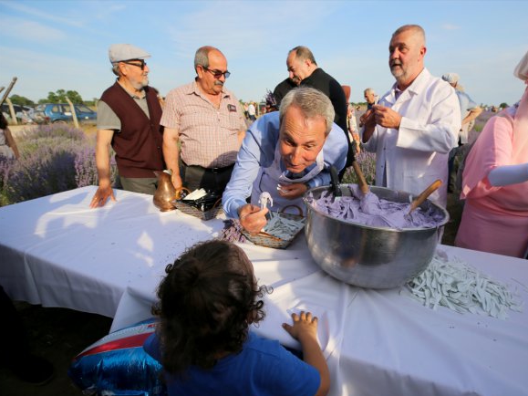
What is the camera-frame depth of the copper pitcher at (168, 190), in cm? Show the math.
Edges: (167, 169), (167, 211)
Real size across the view ≈ 33.4 cm
Size in the image = 211 - 169 = 42 px
Focal length ≈ 270 px
Depth = focal length * real size / size in the image = 270 * 33.4 / 42 = 214.7 cm
